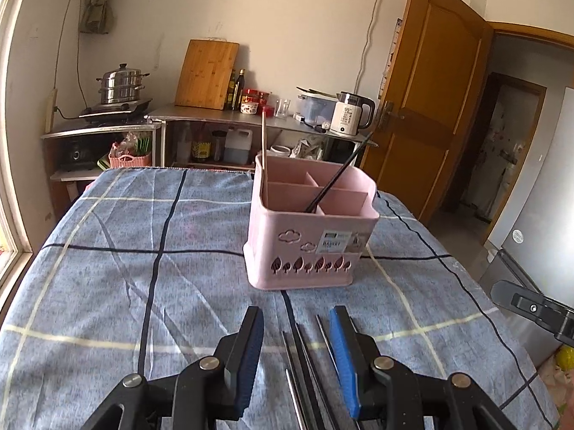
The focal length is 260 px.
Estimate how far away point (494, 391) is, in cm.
23.3
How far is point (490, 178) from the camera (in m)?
2.954
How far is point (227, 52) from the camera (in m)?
1.181
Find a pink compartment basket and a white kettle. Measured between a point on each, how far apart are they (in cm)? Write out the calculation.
Pink compartment basket: pixel (291, 248), depth ≈ 30.1 cm
White kettle: pixel (348, 114), depth ≈ 120.5 cm
Gap in the image plane ≈ 72.6 cm
Depth gap = 120.5 − 30.1 = 90.4 cm
Distance = √(gap in the image plane² + depth gap²) = √(72.6² + 90.4²) = 115.9 cm
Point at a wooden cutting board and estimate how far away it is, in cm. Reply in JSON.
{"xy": [208, 62], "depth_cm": 118.9}
